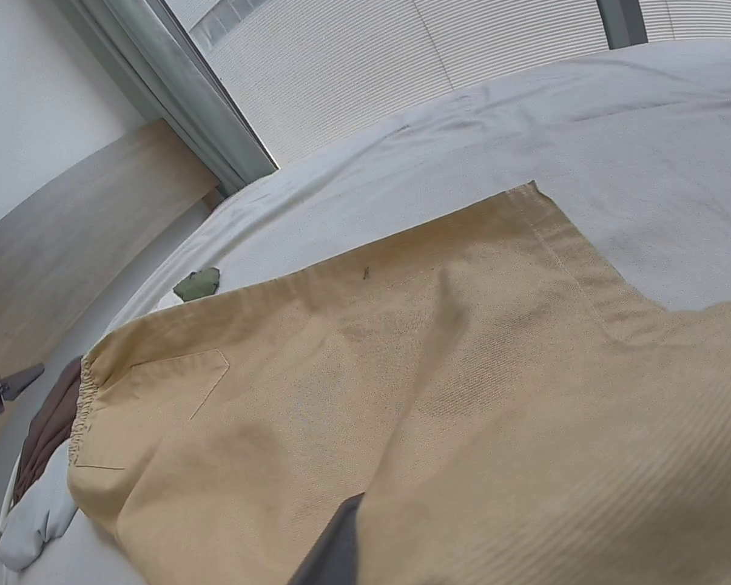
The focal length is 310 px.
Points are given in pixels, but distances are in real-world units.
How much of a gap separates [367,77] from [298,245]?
940 mm

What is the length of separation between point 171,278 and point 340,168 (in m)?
0.46

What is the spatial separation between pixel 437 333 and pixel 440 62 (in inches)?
44.44

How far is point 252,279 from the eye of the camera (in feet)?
1.29

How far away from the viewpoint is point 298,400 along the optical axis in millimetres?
157

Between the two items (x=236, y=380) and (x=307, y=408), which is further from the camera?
(x=236, y=380)

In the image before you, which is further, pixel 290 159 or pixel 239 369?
pixel 290 159

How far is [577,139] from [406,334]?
0.29 m

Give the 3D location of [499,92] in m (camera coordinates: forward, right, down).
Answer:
(0.590, 0.280, -0.435)

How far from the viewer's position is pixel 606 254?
15.0 centimetres

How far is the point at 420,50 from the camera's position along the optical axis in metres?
0.92

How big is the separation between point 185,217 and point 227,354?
4.039 ft

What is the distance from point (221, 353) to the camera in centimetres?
22.8

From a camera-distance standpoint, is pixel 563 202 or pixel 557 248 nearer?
pixel 557 248

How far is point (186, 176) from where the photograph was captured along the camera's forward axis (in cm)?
117.3

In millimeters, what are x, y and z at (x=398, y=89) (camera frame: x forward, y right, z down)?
(1016, 112, -715)

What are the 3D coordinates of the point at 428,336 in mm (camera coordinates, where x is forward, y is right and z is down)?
(148, 30, 21)

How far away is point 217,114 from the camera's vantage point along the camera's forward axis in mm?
1084

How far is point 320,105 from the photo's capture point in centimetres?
111.9

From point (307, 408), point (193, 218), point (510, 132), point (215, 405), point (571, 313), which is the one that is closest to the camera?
point (571, 313)

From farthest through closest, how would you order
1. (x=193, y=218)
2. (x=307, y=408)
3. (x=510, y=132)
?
(x=193, y=218), (x=510, y=132), (x=307, y=408)

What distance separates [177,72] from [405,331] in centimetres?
136.7

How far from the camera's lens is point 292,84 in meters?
1.09
